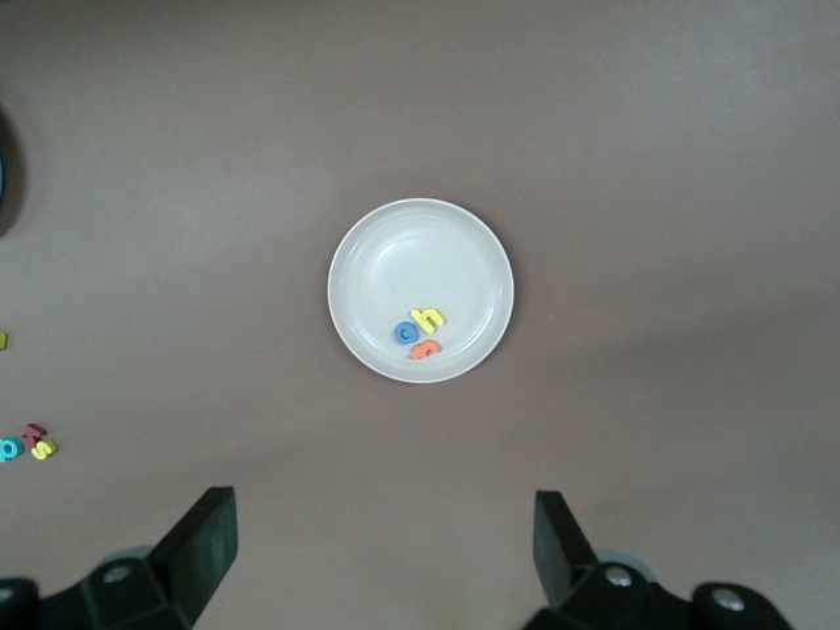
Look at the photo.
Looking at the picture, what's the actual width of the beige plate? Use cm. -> 19.9 cm
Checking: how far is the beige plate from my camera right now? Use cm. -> 55.6 cm
